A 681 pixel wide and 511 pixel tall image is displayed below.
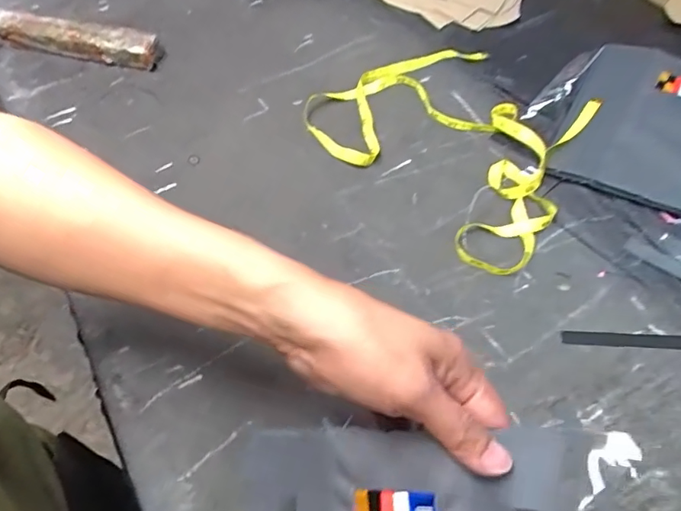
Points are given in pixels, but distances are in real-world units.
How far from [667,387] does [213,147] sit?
490 millimetres

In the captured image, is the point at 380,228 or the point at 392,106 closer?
the point at 380,228

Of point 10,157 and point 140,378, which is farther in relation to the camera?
point 140,378

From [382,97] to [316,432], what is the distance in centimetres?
42.9

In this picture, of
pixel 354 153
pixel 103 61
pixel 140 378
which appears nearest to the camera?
pixel 140 378

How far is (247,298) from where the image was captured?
0.276 meters

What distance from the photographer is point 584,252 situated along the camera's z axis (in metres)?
0.470

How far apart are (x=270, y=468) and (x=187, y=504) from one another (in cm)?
9.1

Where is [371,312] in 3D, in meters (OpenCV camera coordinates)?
(0.016, 0.029, 0.266)

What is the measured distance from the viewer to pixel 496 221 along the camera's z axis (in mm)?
489

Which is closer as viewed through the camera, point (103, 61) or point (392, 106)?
point (392, 106)

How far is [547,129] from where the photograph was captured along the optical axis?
0.568 m

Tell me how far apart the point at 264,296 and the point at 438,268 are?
0.234 meters

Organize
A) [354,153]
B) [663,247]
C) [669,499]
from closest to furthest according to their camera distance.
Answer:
[669,499], [663,247], [354,153]

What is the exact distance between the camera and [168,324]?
43.4cm

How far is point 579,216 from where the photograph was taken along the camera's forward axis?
0.490 metres

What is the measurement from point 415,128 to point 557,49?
0.917 feet

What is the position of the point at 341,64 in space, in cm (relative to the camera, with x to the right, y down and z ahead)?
(0.1, -23.9, 64.7)

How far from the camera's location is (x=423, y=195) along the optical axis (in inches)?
20.18

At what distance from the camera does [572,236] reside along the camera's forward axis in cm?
47.9

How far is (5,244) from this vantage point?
0.989 ft

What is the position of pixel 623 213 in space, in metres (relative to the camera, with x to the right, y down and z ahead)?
(0.266, -0.040, 0.486)

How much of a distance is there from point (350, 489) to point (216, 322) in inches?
4.80
